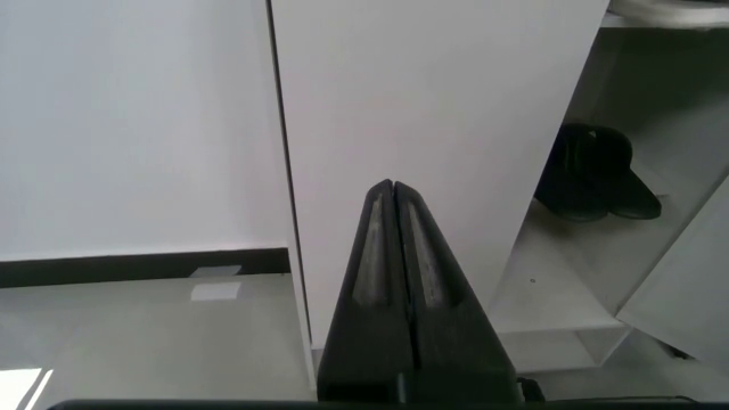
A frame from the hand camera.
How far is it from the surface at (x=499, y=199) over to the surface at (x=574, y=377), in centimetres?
56.8
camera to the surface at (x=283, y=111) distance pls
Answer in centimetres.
29.4
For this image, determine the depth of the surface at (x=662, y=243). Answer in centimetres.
55.8
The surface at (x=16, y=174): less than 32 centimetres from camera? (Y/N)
N
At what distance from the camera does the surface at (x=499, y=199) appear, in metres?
0.410
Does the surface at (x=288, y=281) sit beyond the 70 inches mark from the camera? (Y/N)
N
